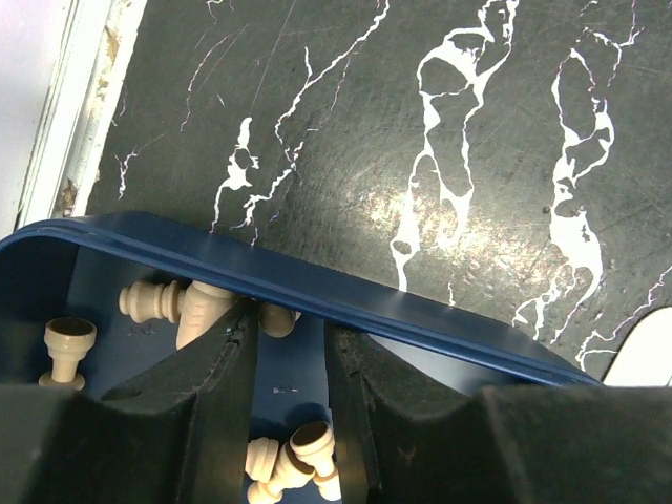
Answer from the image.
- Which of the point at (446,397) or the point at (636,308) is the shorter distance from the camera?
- the point at (446,397)
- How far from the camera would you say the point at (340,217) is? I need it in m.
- 0.168m
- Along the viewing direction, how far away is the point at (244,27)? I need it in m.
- 0.159m
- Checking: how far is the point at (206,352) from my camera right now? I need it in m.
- 0.094m
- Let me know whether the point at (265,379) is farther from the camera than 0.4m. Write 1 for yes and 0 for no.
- 0
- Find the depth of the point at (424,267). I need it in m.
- 0.172m
